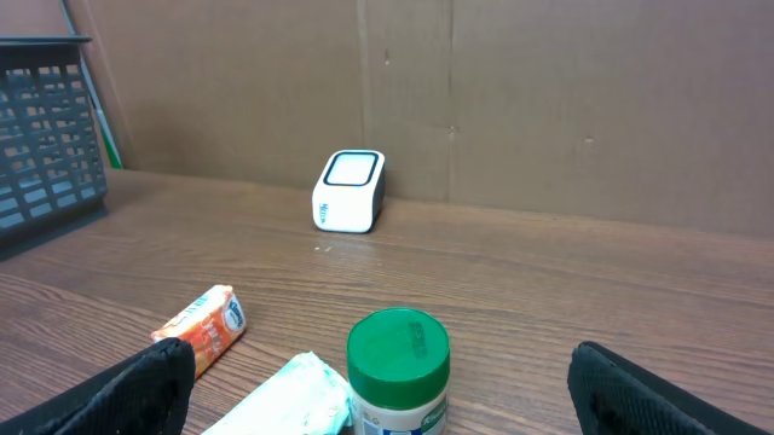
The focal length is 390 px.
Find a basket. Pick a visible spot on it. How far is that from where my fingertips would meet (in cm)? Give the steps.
Where the fingertips would meet: pixel (382, 359), depth ≈ 9.5 cm
Basket: pixel (52, 173), depth ≈ 57.5 cm
Forward = object depth - fingertip depth = 57.5 - 9.5 = 48.0 cm
Right of the fingertips ≈ -49.0 cm
Down from the fingertips ≈ -9.8 cm
Straight-line distance = √(forward² + right² + down²) = √(48.0² + (-49.0)² + (-9.8)²) = 69.3 cm
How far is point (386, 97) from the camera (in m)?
0.624
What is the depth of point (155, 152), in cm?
89.7
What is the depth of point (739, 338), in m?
0.345
